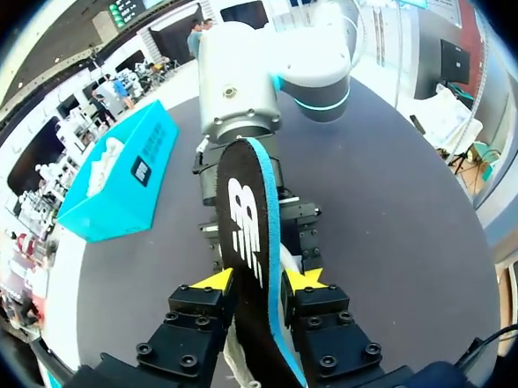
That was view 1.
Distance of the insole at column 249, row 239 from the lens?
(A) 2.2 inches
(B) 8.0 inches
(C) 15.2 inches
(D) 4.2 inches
D
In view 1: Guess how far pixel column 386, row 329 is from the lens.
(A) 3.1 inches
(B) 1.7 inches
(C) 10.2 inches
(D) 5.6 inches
D
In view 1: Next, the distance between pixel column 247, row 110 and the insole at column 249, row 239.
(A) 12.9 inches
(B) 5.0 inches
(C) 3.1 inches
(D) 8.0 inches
B
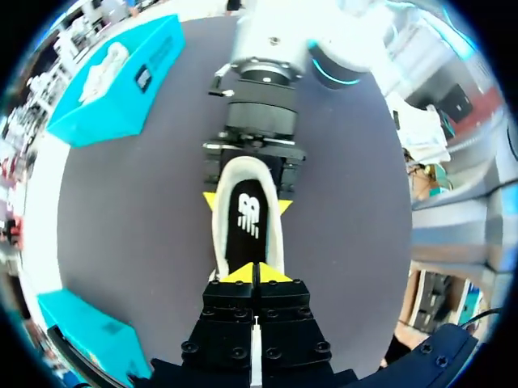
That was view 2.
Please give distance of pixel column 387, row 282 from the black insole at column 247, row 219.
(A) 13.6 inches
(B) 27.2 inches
A
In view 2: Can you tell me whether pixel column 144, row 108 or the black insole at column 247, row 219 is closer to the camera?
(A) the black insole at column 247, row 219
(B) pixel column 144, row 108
A
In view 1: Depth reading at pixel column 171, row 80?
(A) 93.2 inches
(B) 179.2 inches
B
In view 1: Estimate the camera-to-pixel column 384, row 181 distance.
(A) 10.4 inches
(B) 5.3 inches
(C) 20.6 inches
A
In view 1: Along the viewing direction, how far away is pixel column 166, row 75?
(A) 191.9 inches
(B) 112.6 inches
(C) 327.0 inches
A
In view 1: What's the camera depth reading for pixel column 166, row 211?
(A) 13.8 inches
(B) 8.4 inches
A
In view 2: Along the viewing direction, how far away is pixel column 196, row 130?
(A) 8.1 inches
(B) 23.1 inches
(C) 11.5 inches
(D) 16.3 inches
C
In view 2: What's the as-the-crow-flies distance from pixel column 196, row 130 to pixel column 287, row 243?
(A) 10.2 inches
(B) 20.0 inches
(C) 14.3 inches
A
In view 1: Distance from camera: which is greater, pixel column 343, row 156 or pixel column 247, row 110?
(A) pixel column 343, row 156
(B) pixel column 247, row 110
A
